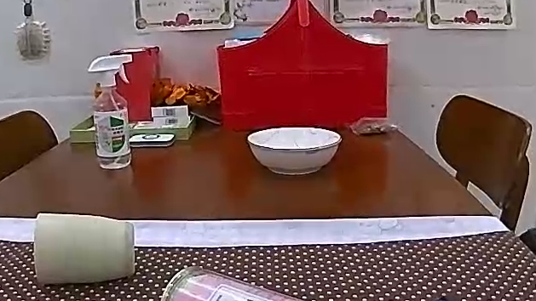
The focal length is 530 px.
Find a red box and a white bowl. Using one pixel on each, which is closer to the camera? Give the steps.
Red box: at (302, 82), depth ≈ 124.9 cm
White bowl: at (294, 150), depth ≈ 88.2 cm
Depths: 88.2 < 124.9
Closer: white bowl
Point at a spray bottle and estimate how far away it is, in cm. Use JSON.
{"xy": [112, 122], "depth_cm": 99.6}
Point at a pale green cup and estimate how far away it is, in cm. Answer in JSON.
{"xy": [85, 250], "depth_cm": 54.0}
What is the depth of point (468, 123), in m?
1.141
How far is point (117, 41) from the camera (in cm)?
146.8
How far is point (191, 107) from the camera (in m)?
1.361
